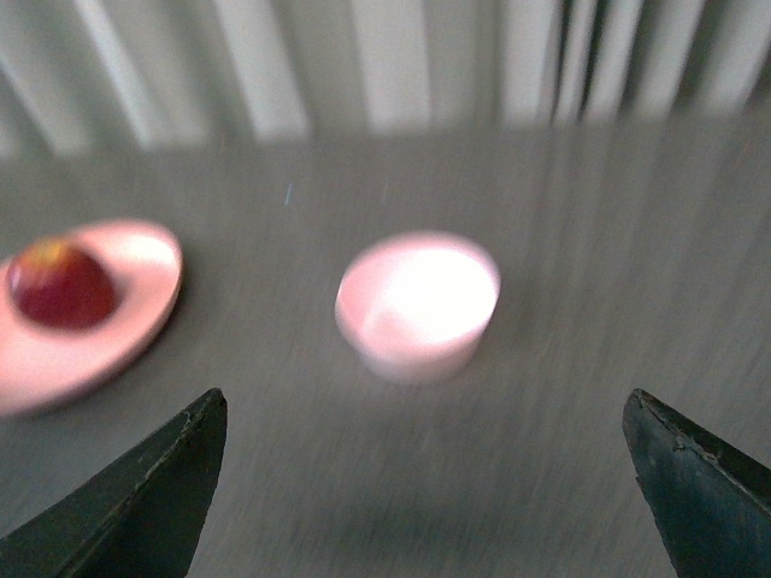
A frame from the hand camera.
**Question:** If a hand at the photo's centre reaches for the apple, does it go left or right?
**Answer:** left

**Question:** Relative to the apple, which way, right or left in the camera view, is the gripper's sideways misalignment?
**Answer:** right

**Question:** To set a sponge in the same half of the image as the part of the plate near 49,366, should the robot put it in the right or left half?
**Answer:** left

